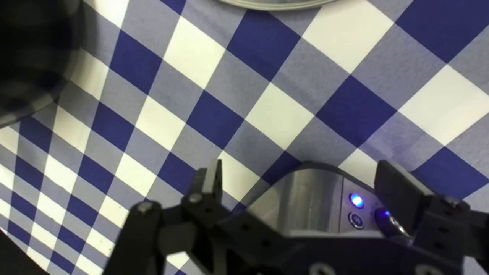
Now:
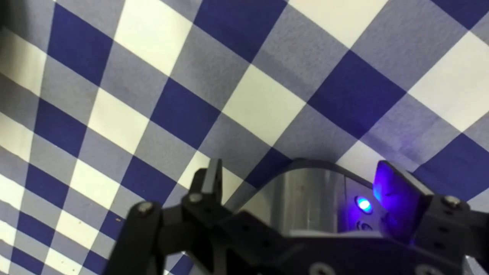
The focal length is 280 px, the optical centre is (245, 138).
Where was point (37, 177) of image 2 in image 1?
[89, 166]
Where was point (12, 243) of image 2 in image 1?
[61, 222]
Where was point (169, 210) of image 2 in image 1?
on the gripper
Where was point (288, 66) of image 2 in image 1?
[300, 85]
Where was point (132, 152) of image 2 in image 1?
[169, 149]
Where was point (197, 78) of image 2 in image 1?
[227, 92]
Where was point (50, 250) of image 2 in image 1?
[92, 230]
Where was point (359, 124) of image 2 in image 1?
[358, 135]
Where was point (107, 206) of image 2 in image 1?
[144, 194]
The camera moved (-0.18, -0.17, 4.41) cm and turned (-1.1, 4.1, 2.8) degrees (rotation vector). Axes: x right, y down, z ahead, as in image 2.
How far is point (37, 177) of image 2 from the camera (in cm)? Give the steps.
Same point in image 1: (89, 166)
Lens distortion: small
Corrected for the turn = (89, 166) rotated by (1.1, -4.1, -2.8) degrees = (63, 170)
Shift in x = 63 − 37 = 26 px
Pixels from centre = 63 − 245 = -182 px
Depth = (focal length × move right − pixels from centre × move ahead) / shift = (280 × (-0.18) − (-182) × 4.41) / 26 = (-50.4 − (-802.62)) / 26 = 752.22 / 26 = 28.9 cm
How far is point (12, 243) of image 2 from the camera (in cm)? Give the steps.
Same point in image 1: (61, 222)
Lens distortion: small
Corrected for the turn = (61, 222) rotated by (1.1, -4.1, -2.8) degrees = (37, 230)
Shift in x = 37 − 12 = 25 px
Pixels from centre = 37 − 245 = -208 px
Depth = (focal length × move right − pixels from centre × move ahead) / shift = (280 × (-0.18) − (-208) × 4.41) / 25 = (-50.4 − (-917.28)) / 25 = 866.88 / 25 = 34.7 cm
